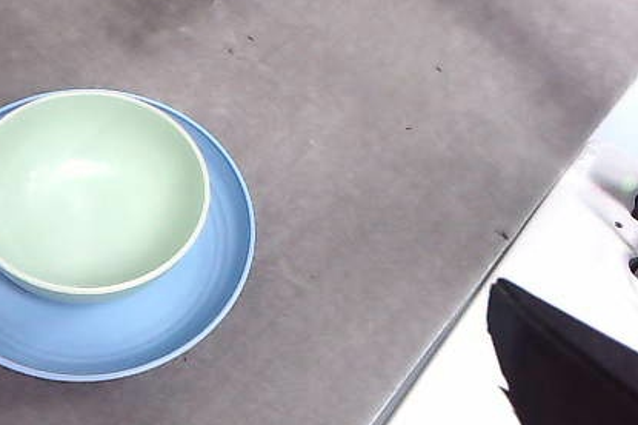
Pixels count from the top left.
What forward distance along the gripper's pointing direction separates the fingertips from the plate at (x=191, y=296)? about 0.252 metres
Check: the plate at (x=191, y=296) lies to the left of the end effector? yes
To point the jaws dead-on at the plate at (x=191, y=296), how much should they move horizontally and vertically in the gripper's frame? 0.026 metres left, then 0.166 metres down
